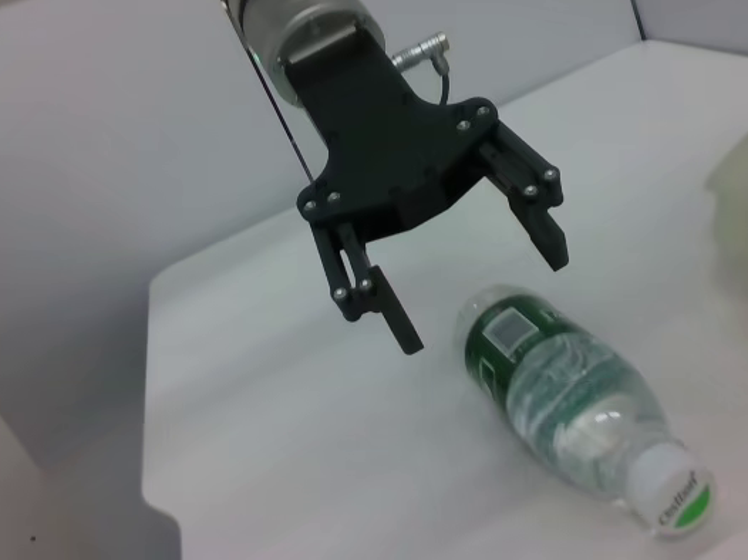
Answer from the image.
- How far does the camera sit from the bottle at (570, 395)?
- About 37.9 centimeters from the camera.
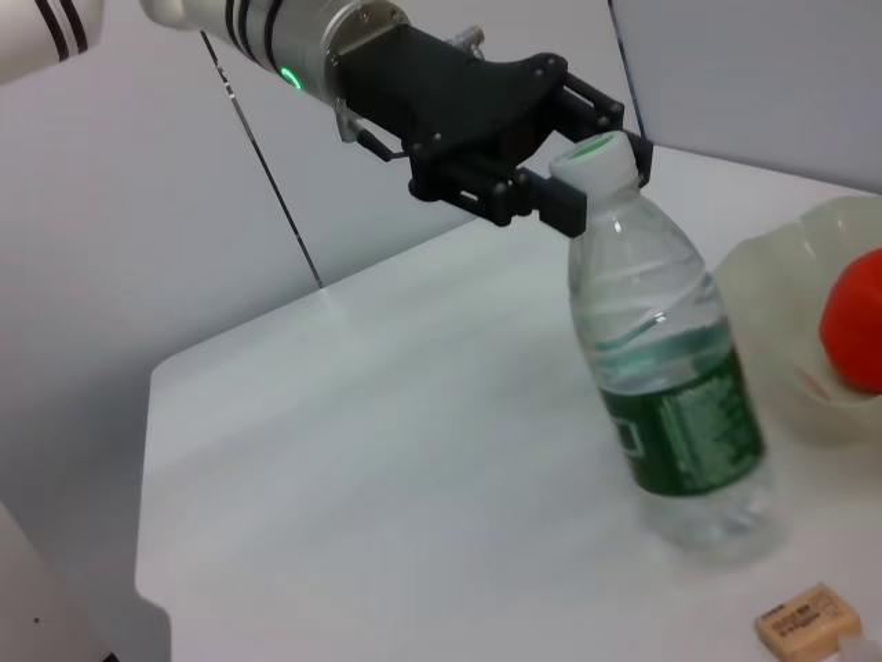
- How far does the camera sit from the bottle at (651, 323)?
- About 32.9 centimeters from the camera.
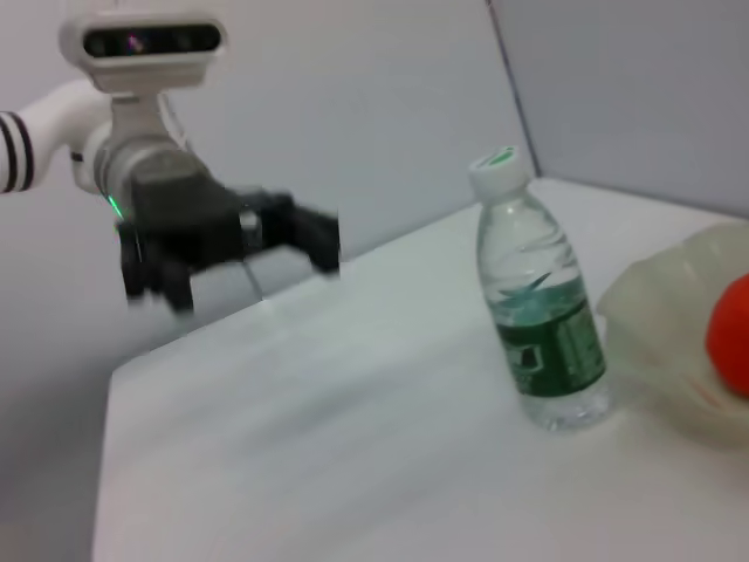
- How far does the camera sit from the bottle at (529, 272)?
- About 40.9 centimeters from the camera.
